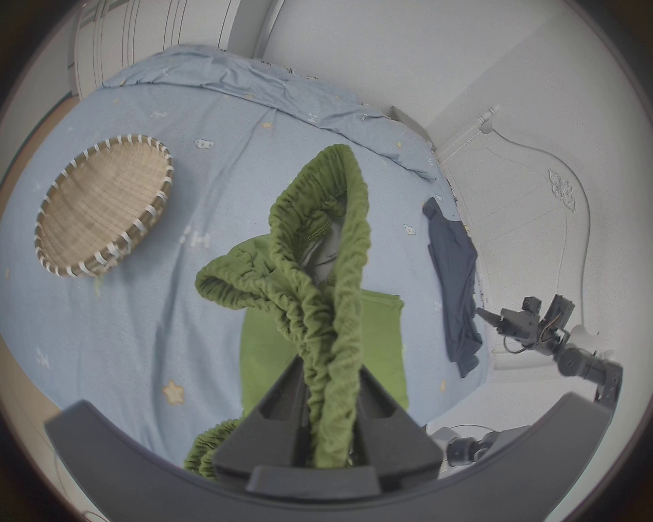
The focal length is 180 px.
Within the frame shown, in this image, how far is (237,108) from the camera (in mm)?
391

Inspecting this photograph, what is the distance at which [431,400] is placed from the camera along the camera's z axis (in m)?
0.350

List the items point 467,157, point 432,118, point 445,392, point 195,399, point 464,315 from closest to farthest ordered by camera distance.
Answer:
1. point 195,399
2. point 445,392
3. point 464,315
4. point 467,157
5. point 432,118

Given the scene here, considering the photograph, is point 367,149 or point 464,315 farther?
point 367,149

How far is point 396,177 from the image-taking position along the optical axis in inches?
24.08

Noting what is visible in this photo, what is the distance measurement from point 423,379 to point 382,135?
844mm

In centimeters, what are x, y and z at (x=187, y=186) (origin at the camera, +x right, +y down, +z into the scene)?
(-26.6, -14.3, 26.7)

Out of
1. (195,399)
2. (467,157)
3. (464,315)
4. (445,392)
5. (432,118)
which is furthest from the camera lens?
(432,118)

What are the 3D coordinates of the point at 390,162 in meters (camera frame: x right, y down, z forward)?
(0.264, -0.409, 0.644)

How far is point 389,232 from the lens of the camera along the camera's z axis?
47.3 centimetres

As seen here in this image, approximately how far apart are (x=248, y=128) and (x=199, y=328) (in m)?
0.484

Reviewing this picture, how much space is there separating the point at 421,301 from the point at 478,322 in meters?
0.422

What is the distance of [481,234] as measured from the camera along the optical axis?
737 millimetres

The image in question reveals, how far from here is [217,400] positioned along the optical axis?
0.189 meters

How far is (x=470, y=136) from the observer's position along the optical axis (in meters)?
0.798

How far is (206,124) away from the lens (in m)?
0.328

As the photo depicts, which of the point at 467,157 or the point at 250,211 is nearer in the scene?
the point at 250,211

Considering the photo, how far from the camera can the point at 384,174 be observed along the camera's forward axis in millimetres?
580

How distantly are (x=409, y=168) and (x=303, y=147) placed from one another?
1.652 feet

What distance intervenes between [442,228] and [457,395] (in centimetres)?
60.0

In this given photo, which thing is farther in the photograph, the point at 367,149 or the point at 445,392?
the point at 367,149

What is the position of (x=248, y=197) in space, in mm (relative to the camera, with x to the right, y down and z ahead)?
(-155, -125, 320)

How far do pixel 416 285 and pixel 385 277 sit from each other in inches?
4.73
